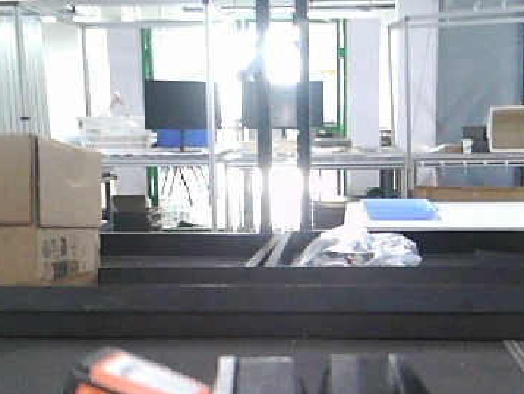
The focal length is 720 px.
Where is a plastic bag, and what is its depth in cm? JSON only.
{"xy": [346, 245], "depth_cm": 174.4}
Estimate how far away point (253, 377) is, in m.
0.104
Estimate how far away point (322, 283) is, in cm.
125.6
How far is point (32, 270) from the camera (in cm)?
105.2
